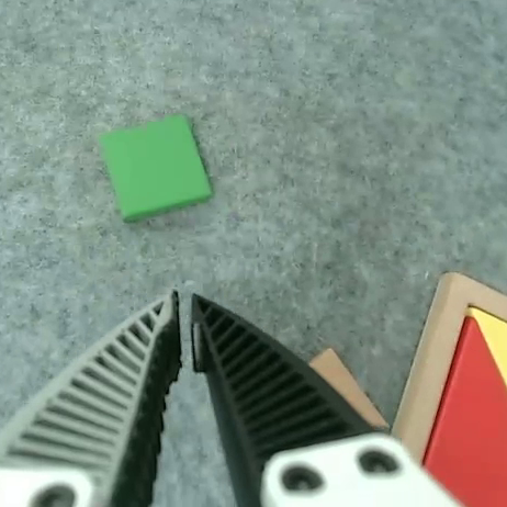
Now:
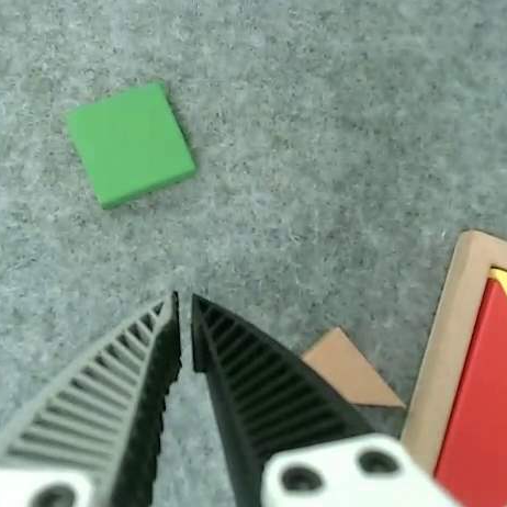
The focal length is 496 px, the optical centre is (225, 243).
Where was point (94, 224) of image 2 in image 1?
[114, 235]
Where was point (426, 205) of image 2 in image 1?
[412, 247]
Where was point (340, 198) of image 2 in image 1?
[337, 233]
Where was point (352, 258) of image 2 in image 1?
[345, 288]
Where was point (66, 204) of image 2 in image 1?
[90, 215]
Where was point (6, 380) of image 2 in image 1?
[15, 372]
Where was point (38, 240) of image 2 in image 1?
[61, 245]
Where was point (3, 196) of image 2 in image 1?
[33, 203]
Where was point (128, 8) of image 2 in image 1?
[163, 52]
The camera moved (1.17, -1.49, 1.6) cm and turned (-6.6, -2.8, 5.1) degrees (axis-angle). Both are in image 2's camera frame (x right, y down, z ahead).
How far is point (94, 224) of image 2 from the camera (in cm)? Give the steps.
Same point in image 1: (114, 235)
Lens distortion: small
With the camera's turn undone = (114, 235) rotated by (6.6, 2.8, -5.1) degrees = (136, 187)
Shift in x = 136 - 94 = 42 px
Pixels from centre = 136 - 225 = -89 px
Depth = (focal length × move right - pixels from centre × move ahead) / shift = (496 × 1.17 - (-89) × 1.6) / 42 = (580.32 - (-142.4)) / 42 = 722.72 / 42 = 17.2 cm
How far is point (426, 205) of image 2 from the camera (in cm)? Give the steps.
Same point in image 1: (412, 247)
Lens distortion: small
With the camera's turn undone = (412, 247) rotated by (6.6, 2.8, -5.1) degrees = (439, 171)
Shift in y = 171 - 205 = -34 px
Pixels from centre = 171 - 243 = -72 px
Depth = (focal length × move down - pixels from centre × move ahead) / shift = (496 × (-1.49) - (-72) × 1.6) / (-34) = (-739.04 - (-115.2)) / (-34) = -623.84 / (-34) = 18.3 cm
